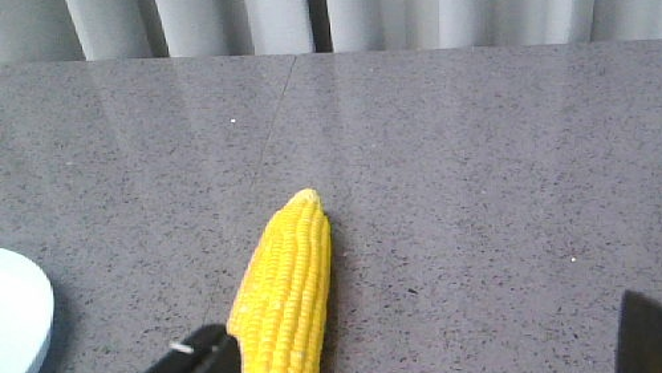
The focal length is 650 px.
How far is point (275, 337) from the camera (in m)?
0.32
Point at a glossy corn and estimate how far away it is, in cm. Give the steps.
Position in the image: (279, 315)
Edges: (233, 309), (324, 320)
Size in pixels = √((324 - 233)² + (320 - 309)²) = 92 px
Real size ≈ 4.7 cm
Distance from the camera = focal length · real size / size in pixels = 650 · 4.7 / 92 = 33.2 cm
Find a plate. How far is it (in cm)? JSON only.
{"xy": [24, 286], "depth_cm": 39.5}
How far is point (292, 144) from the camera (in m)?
0.55
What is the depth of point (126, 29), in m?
0.70
